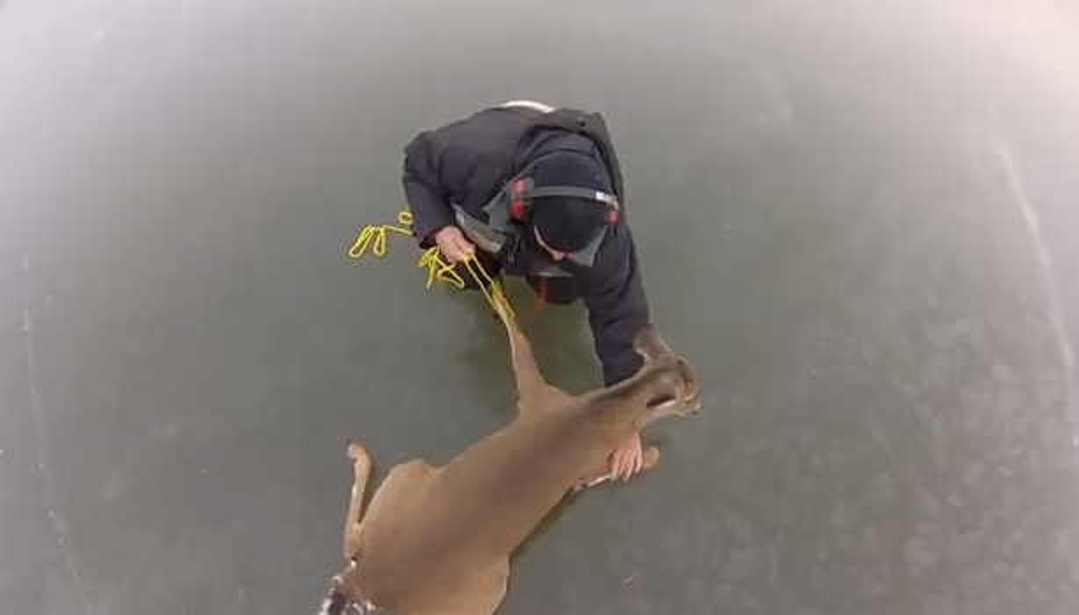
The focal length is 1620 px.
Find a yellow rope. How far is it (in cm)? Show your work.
Position in the image: (433, 260)
Opposite edges: (364, 229), (515, 315)
Size in the image = √((515 − 364)² + (315 − 229)²) = 174 px
Physical size ≈ 52.2 cm
Distance from the camera = focal length × physical size / size in the image = 1620 × 52.2 / 174 = 486.0 cm
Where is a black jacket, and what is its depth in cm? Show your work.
Position in the image: (491, 167)
Opposite edges: (448, 125), (642, 322)
Size in the image = √((642 − 448)² + (322 − 125)²) = 276 px
Physical size ≈ 73.4 cm
Distance from the camera = focal length × physical size / size in the image = 1620 × 73.4 / 276 = 430.8 cm
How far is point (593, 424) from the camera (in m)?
4.180
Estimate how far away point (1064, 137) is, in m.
5.242
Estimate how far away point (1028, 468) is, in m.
4.672
